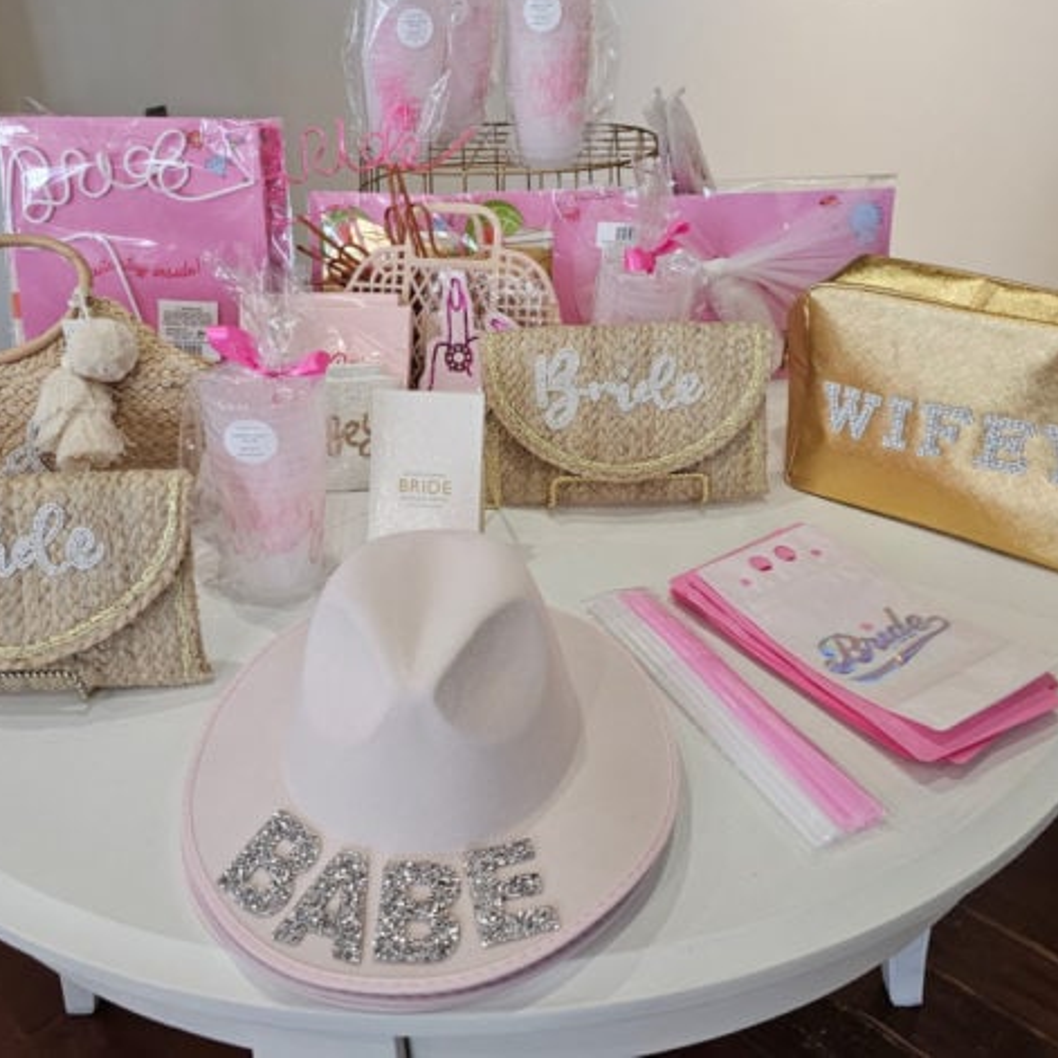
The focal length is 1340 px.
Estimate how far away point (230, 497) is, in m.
1.023
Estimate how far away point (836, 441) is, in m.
1.136
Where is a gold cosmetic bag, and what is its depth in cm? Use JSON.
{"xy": [1000, 412], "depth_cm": 103.8}
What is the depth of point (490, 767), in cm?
78.6
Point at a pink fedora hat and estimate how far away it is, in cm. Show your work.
Location: (427, 782)
Edge pixels: (207, 917), (630, 657)
Size in the image = √((630 - 207)² + (917 - 657)²) = 497 px
True size ≈ 29.3 cm
Depth = focal length × true size / size in the image = 1340 × 29.3 / 497 = 79.0 cm
